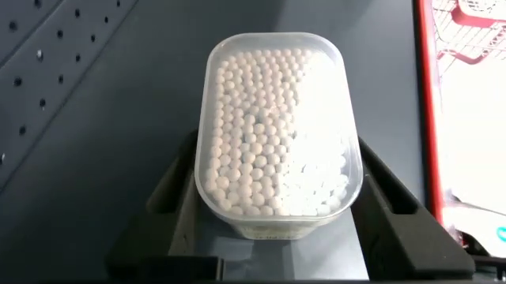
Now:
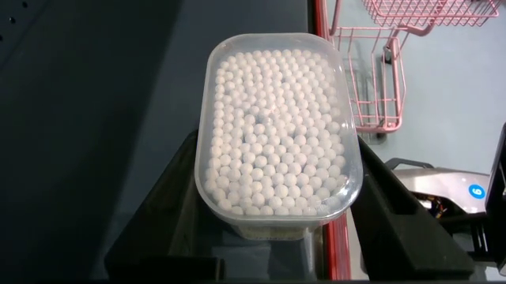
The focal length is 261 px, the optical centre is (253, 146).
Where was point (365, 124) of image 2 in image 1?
hidden
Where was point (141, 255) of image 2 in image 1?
on the gripper
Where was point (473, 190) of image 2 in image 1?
[501, 232]
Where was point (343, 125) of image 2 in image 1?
moved
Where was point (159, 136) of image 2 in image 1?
hidden
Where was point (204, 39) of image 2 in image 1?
hidden
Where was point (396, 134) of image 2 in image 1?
hidden
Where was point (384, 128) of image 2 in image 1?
hidden
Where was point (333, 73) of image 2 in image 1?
moved
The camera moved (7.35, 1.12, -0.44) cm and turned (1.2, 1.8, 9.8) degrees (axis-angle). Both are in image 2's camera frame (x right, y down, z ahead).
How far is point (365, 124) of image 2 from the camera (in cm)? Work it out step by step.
Match in image 1: hidden, so can't triangulate
Depth ≈ 123.8 cm
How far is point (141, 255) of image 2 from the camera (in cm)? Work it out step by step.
Match in image 1: it moves with the camera, so can't triangulate
Depth ≈ 7.6 cm
